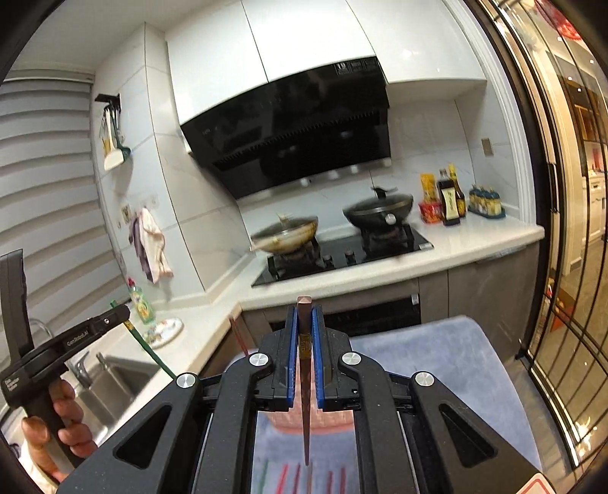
depth from camera for the basket at (331, 418) Answer: 0.327 metres.
depth from camera for the fuzzy blue-grey cloth at (437, 357) Answer: 0.412 metres.
depth from camera for point (294, 193) Answer: 1.297 metres.
depth from camera for point (318, 153) Answer: 1.091 metres.
depth from camera for point (148, 95) Answer: 0.650 metres.
